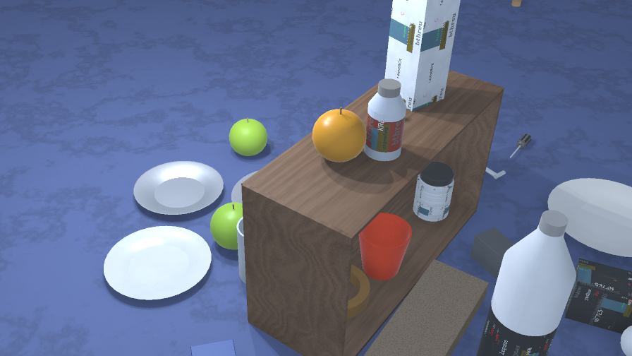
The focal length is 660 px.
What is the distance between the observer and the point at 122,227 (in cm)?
119.5

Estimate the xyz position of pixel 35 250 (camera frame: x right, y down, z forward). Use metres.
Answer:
(-0.487, 0.126, 1.141)

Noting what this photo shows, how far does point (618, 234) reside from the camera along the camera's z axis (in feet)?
3.988

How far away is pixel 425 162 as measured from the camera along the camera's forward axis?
92.2cm

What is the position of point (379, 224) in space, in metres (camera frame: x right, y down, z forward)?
(0.107, 0.079, 1.117)

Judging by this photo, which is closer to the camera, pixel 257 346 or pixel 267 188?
pixel 267 188

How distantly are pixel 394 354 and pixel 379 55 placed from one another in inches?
40.78

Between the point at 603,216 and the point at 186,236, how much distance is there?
2.578ft

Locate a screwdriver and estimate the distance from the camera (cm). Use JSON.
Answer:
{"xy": [523, 142], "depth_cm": 143.1}

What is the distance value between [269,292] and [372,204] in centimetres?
22.0

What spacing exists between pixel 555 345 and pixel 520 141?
0.547 metres

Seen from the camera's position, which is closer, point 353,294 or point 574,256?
point 353,294

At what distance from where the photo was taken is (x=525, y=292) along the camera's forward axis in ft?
2.582

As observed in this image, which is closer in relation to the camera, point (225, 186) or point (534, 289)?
point (534, 289)

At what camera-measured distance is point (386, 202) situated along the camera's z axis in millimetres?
847

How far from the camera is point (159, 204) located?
4.078ft

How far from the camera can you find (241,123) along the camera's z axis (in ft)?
4.445

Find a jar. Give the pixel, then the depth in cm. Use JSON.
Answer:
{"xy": [434, 192], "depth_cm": 117.8}

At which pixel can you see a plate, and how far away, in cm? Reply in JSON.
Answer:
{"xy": [157, 263], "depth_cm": 112.0}

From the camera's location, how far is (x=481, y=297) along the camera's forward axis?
1.045 m
